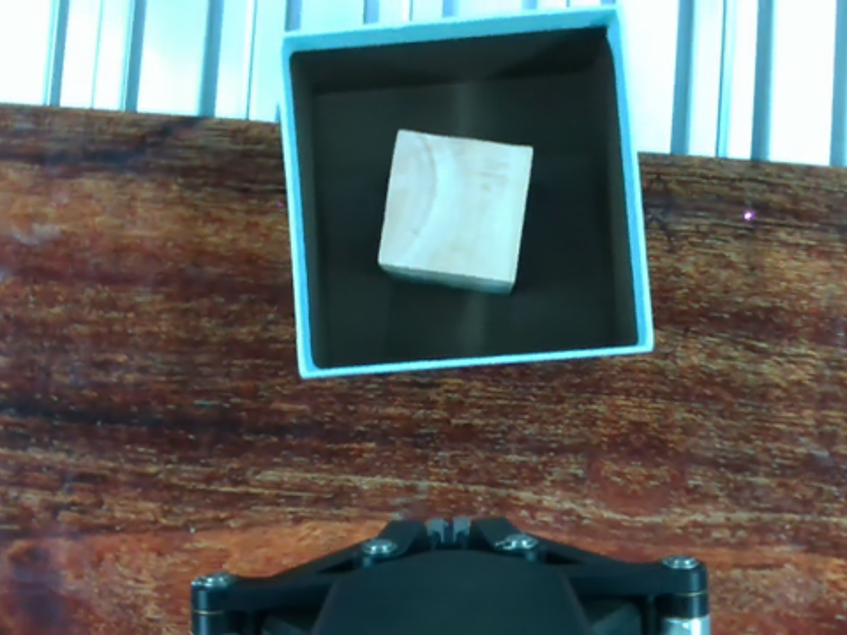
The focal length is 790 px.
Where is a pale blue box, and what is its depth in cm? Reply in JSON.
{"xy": [634, 230], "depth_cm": 34.1}
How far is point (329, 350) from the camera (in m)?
0.395
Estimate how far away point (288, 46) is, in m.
0.344
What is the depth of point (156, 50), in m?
0.411
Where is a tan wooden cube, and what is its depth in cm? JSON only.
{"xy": [456, 210], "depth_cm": 34.2}
